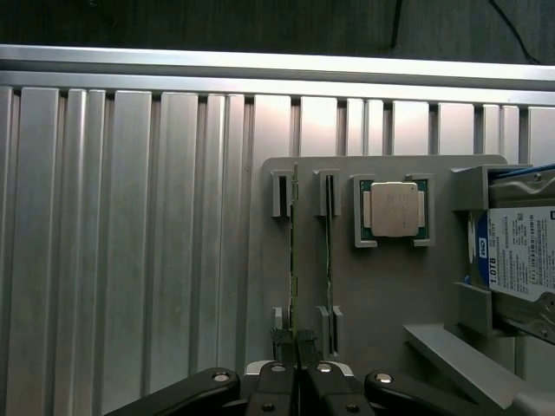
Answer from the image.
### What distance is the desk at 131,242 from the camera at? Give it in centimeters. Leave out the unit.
28.6

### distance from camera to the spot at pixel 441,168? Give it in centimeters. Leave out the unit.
28.7

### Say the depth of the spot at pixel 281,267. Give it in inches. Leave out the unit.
11.1

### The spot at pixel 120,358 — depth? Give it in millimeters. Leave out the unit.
283

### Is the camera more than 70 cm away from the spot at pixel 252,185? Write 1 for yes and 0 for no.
0

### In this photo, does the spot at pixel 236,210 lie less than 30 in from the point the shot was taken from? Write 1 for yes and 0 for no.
1

